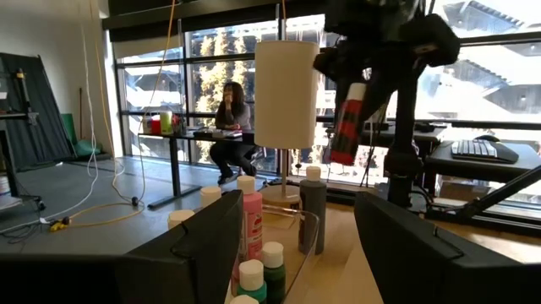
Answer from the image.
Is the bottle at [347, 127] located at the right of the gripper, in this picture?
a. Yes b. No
a.
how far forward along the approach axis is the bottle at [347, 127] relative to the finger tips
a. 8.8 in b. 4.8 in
a.
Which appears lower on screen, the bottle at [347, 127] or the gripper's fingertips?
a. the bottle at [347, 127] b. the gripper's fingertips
b.
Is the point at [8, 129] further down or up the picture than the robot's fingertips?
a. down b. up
b.
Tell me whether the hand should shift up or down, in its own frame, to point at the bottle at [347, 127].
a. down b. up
a.
